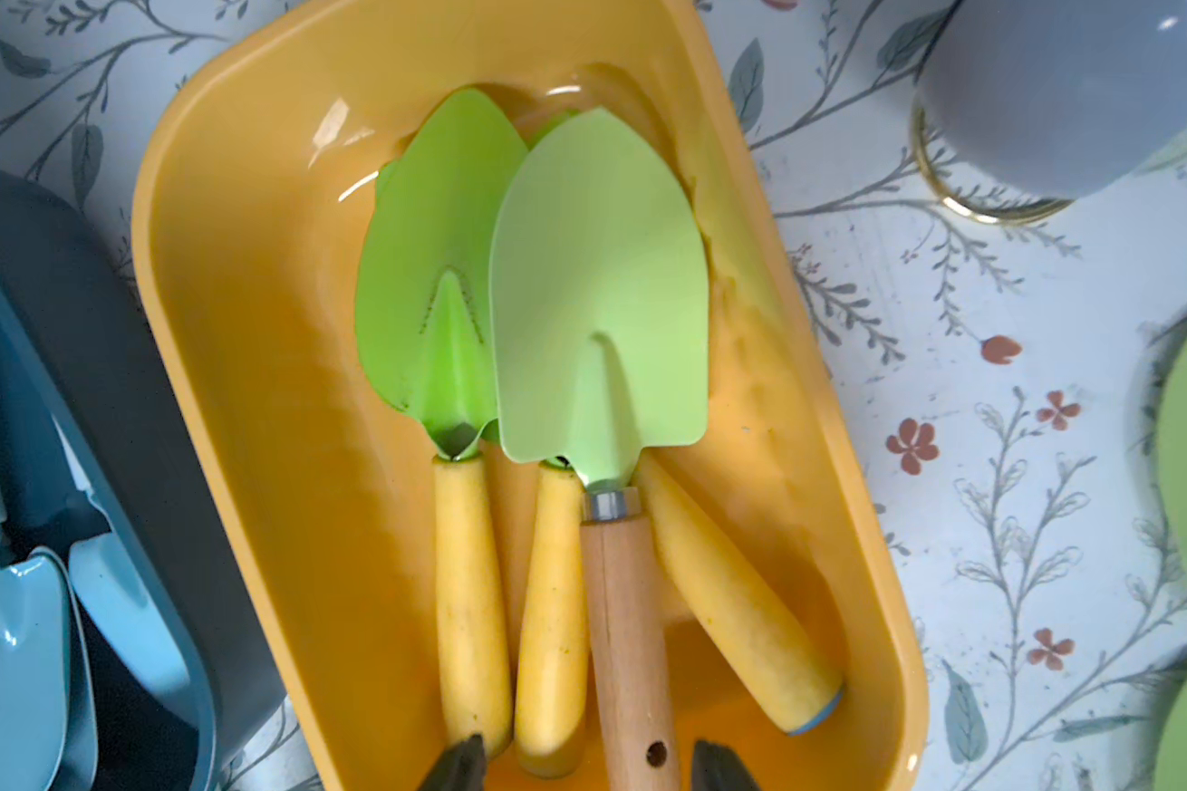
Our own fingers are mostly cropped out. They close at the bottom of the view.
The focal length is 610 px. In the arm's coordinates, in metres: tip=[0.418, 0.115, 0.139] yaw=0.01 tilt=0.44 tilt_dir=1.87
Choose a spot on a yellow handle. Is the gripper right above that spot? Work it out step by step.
Yellow handle: pixel (471, 606)
Spot straight below the gripper: (636, 603)
Error right in the picture ~ -0.054 m
Error up in the picture ~ -0.007 m
Picture right, in the arm's axes = (cos(yaw), sin(yaw)) = (cos(0.01), sin(0.01)) = (1.000, 0.010)
Picture up, in the arm's axes = (-sin(yaw), cos(yaw)) = (-0.010, 1.000)
Move = error right * picture right + error up * picture up = -0.054 * (1.000, 0.010) + (-0.007) * (-0.010, 1.000) = (-0.054, -0.008) m
Goal = tip + move = (0.418, 0.115) + (-0.054, -0.008) = (0.364, 0.107) m
Distance to move = sqrt((-0.054)**2 + (-0.008)**2) = 0.055 m
Lined up (within 0.02 m)? 0.055 >= 0.02, so no
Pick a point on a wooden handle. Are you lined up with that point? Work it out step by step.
Wooden handle: pixel (629, 648)
Spot straight below the gripper: (636, 603)
Error right in the picture ~ -0.002 m
Error up in the picture ~ -0.012 m
Picture right, in the arm's axes = (cos(yaw), sin(yaw)) = (cos(0.01), sin(0.01)) = (1.000, 0.010)
Picture up, in the arm's axes = (-sin(yaw), cos(yaw)) = (-0.010, 1.000)
Move = error right * picture right + error up * picture up = -0.002 * (1.000, 0.010) + (-0.012) * (-0.010, 1.000) = (-0.002, -0.012) m
Goal = tip + move = (0.418, 0.115) + (-0.002, -0.012) = (0.416, 0.103) m
Distance to move = sqrt((-0.002)**2 + (-0.012)**2) = 0.012 m
Lined up (within 0.02 m)? 0.012 < 0.02, so yes
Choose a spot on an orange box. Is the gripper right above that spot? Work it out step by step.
Orange box: pixel (532, 5)
Spot straight below the gripper: (636, 603)
Error right in the picture ~ -0.029 m
Error up in the picture ~ 0.159 m
Picture right, in the arm's axes = (cos(yaw), sin(yaw)) = (cos(0.01), sin(0.01)) = (1.000, 0.010)
Picture up, in the arm's axes = (-sin(yaw), cos(yaw)) = (-0.010, 1.000)
Move = error right * picture right + error up * picture up = -0.029 * (1.000, 0.010) + 0.159 * (-0.010, 1.000) = (-0.031, 0.159) m
Goal = tip + move = (0.418, 0.115) + (-0.031, 0.159) = (0.387, 0.274) m
Distance to move = sqrt((-0.031)**2 + 0.159**2) = 0.162 m
Lined up (within 0.02 m)? 0.162 >= 0.02, so no
